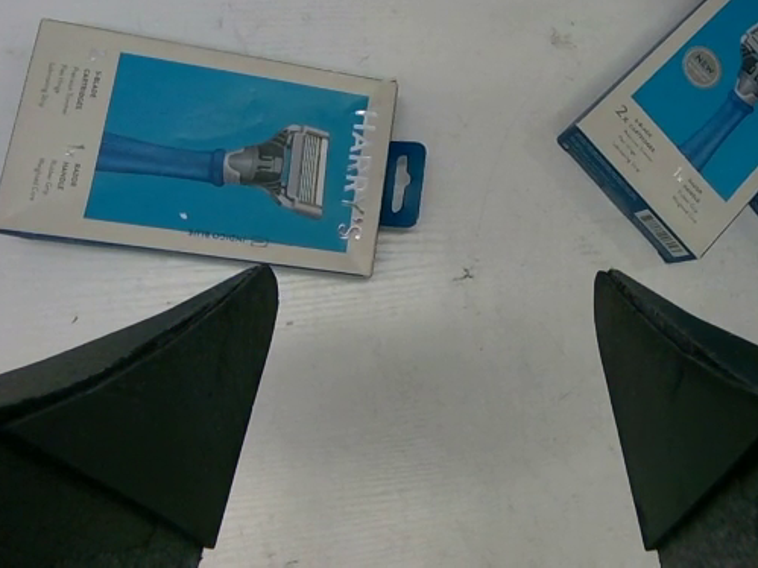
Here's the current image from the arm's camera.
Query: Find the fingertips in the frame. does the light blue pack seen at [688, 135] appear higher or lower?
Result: Higher
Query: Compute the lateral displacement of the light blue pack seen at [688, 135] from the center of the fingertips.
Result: Right: 14.7 centimeters
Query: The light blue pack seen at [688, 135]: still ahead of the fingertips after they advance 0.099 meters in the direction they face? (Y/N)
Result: Y
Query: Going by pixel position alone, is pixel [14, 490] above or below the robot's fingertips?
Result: Below
